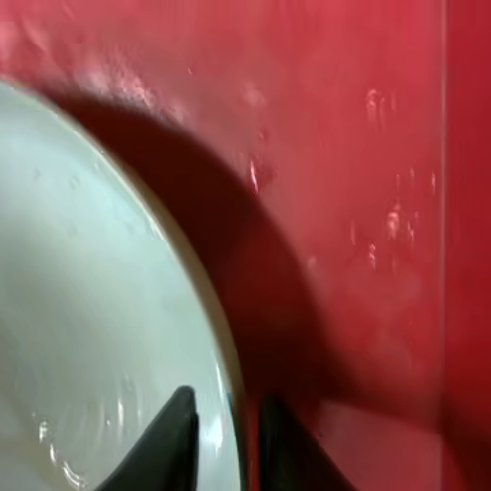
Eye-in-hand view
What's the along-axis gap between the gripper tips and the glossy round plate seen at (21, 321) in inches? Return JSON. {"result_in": 1.7}
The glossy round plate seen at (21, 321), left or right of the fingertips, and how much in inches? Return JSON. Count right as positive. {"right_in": -2.5}
